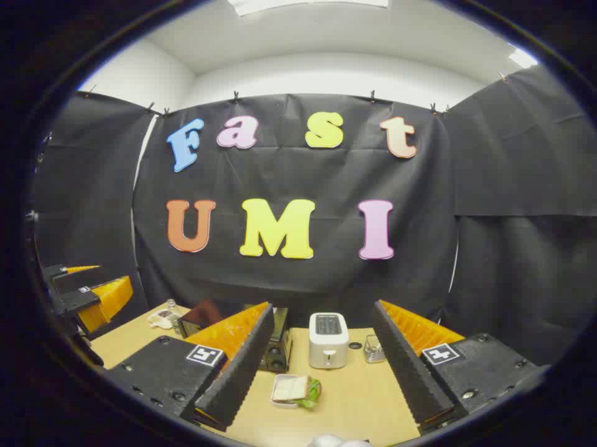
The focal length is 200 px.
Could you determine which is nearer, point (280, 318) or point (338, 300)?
point (280, 318)

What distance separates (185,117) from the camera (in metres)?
0.916

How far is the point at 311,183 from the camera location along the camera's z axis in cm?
89.4

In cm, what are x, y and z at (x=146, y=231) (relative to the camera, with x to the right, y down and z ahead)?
(-84.6, 4.5, 85.5)

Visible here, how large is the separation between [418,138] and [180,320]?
139.3cm

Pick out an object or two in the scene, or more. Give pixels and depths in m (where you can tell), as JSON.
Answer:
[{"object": "oven", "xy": [277, 344], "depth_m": 0.447}, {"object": "small white dish", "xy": [277, 390]}, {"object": "wooden table", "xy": [351, 397]}, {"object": "white toaster", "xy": [328, 340], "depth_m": 0.487}, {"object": "small wire basket", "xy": [373, 349]}]

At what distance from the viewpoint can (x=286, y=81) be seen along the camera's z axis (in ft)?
3.206

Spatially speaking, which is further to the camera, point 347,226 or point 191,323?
point 347,226

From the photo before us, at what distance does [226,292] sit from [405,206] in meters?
0.999

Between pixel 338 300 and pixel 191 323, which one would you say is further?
pixel 338 300

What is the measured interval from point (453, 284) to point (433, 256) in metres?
0.217

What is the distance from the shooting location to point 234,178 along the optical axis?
926 millimetres

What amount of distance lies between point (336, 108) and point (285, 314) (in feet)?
3.657

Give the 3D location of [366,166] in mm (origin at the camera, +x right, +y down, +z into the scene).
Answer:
(317, -312, 863)

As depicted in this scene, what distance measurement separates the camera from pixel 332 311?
33.57 inches

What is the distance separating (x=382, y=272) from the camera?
0.829m

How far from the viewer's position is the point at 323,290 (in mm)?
863

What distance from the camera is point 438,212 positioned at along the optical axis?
800 mm
